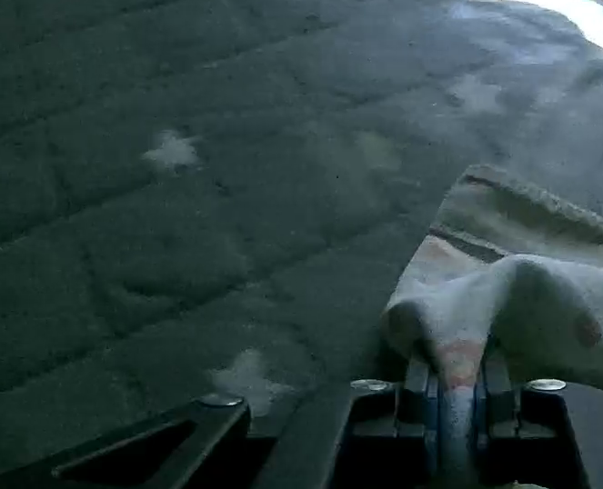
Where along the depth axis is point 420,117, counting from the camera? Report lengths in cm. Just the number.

26.8

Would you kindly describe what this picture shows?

A dark gripper pinches a pale, reddish-spotted piece of fabric above a dark quilted surface decorated with light stars.

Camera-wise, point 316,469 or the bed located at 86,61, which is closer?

point 316,469

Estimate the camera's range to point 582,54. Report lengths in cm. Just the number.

30.2

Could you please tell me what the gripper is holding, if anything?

A pale cloth with reddish spots

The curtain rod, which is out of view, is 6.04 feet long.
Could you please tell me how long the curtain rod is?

6.04 feet

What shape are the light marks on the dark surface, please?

Star-shaped

